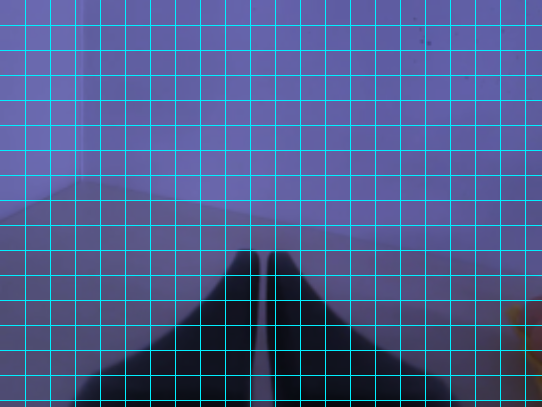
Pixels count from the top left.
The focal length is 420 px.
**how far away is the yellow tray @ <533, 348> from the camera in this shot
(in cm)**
36

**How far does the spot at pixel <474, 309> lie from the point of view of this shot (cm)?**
45

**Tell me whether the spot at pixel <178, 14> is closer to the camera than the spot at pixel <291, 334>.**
no

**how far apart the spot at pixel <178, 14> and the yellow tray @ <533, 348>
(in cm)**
50

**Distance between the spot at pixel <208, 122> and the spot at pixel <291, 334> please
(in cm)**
49

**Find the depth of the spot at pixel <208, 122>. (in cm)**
55

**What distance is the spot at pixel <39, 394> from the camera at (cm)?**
28

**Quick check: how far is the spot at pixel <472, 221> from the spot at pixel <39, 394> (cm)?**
49

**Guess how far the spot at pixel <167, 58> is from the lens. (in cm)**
53

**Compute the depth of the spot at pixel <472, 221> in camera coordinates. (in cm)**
54

